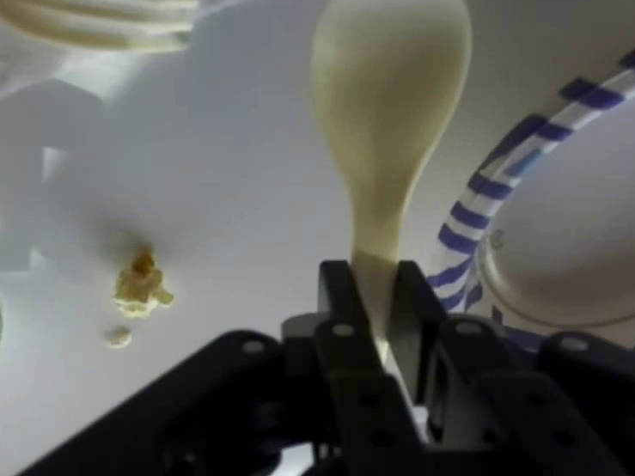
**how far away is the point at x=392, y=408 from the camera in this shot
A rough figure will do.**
Approx. 4 inches

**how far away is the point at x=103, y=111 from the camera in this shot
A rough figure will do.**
Approx. 7 inches

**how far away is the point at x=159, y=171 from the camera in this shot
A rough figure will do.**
Approx. 8 inches

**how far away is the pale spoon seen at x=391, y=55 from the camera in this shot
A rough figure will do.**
Approx. 6 inches

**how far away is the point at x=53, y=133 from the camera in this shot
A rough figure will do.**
Approx. 7 inches

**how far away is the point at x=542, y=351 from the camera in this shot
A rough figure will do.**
Approx. 5 inches

